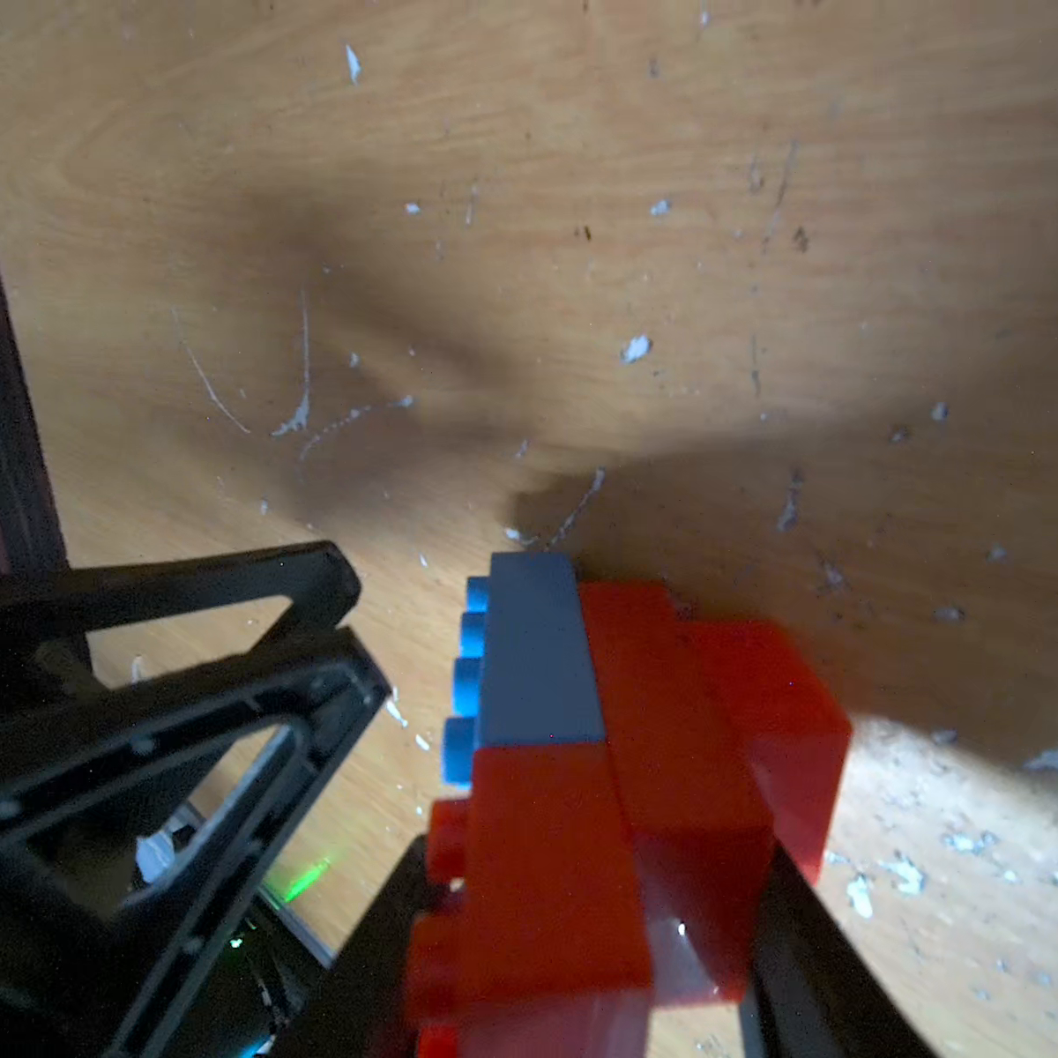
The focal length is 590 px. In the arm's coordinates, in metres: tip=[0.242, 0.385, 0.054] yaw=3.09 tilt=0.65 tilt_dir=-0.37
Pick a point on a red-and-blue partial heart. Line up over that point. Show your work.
Red-and-blue partial heart: at (597, 762)
Going straight down, the gripper lands at: (698, 719)
Gap right in the picture ≈ 0.007 m (as if seen from straight overhead; perspective puts the point's pixel left of the landing spot)
Gap up in the picture ≈ 0.022 m (as if seen from straight overhead; perspective puts the point's pixel below the landing spot)
Picture right, in the arm's axes = (cos(yaw), sin(yaw)) = (cos(3.09), sin(3.09)) = (-0.999, 0.052)
Picture up, in the arm's axes = (-sin(yaw), cos(yaw)) = (-0.052, -0.999)
Move = gap right × picture right + gap up × picture up = 0.007 × (-0.999, 0.052) + 0.022 × (-0.052, -0.999) = (-0.008, -0.022) m
New position = tip + move = (0.242, 0.385) + (-0.008, -0.022) = (0.234, 0.363) m
Distance to move = √((-0.008)² + (-0.022)²) = 0.023 m
Lined up before moving (within 0.02 m)? 0.023 ≥ 0.02, so no
